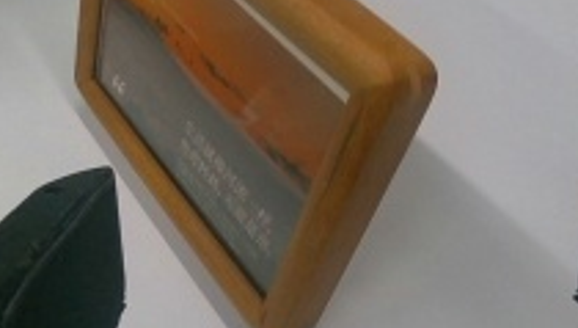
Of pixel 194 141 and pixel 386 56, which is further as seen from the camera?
pixel 194 141

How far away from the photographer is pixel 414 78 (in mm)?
151

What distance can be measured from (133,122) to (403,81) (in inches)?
5.99

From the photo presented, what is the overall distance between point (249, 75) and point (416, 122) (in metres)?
0.060

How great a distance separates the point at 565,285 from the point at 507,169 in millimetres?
58

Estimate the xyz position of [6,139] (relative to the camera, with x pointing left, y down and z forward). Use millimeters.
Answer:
(139, -12, 296)

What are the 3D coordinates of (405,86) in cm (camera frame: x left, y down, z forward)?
(-3.0, -2.0, 15.1)

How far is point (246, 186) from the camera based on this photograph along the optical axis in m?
0.212

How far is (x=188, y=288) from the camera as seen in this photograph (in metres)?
0.247

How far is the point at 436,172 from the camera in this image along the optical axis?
0.895ft

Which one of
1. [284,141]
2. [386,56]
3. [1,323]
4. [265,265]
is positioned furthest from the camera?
[265,265]

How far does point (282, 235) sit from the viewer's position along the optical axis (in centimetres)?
20.2

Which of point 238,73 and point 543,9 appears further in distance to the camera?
point 543,9

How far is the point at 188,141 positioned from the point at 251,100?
0.047 metres

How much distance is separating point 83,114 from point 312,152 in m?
0.166

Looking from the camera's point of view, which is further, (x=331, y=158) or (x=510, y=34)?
(x=510, y=34)

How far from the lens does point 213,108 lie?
0.709ft

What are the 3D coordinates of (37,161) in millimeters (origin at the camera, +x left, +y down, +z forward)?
(120, -1, 288)

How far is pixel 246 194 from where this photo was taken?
0.698 ft

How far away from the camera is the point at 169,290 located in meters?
0.247

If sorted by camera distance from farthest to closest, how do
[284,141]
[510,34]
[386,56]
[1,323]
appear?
[510,34]
[284,141]
[386,56]
[1,323]

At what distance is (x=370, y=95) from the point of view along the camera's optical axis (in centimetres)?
15.3

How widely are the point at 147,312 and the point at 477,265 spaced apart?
0.136 metres
